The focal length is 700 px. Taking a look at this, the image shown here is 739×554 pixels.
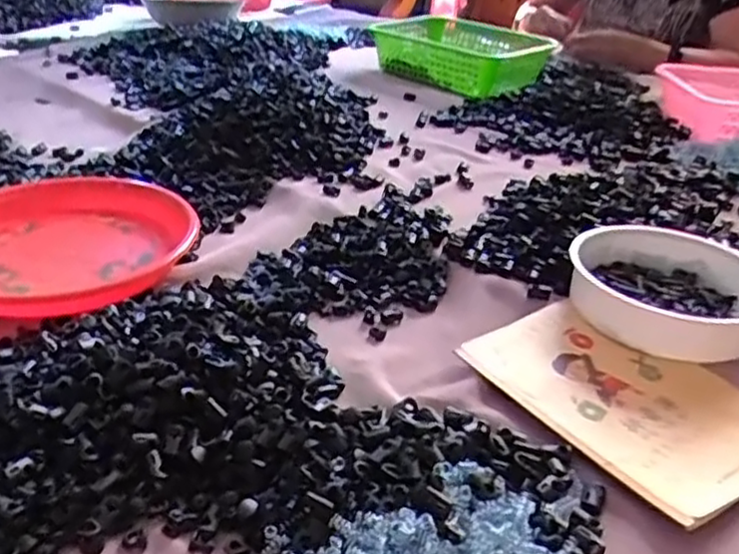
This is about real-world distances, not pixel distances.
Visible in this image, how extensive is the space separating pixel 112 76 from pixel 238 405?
886mm

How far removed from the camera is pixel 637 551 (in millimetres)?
421

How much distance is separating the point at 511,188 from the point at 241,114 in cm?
34.5

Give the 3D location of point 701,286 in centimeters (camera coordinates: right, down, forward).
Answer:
(30.1, 0.9, 65.9)

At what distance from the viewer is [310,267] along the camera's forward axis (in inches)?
25.50

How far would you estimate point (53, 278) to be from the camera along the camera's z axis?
62.2 cm

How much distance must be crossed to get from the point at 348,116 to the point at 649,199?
413 mm

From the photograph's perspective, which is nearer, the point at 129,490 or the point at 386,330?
the point at 129,490

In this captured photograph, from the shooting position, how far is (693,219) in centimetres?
74.8

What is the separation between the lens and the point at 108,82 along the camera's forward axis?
3.714ft

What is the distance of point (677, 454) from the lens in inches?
19.16

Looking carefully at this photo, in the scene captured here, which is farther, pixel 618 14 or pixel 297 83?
pixel 618 14

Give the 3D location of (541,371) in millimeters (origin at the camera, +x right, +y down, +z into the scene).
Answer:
(132, 73, 551)

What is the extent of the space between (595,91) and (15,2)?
1222 mm

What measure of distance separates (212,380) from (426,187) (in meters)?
0.425

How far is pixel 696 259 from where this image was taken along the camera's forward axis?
666 mm

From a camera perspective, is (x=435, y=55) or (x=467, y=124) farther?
(x=435, y=55)

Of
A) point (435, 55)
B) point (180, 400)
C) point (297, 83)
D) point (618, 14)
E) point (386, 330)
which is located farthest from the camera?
point (618, 14)

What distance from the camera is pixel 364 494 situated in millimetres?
415

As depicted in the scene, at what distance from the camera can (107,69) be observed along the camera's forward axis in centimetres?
117.7

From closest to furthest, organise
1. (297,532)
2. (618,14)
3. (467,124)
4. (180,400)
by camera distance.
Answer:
(297,532), (180,400), (467,124), (618,14)

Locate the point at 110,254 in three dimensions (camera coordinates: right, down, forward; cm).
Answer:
(-25.0, -2.2, 66.4)

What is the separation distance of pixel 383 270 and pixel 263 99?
35.0cm
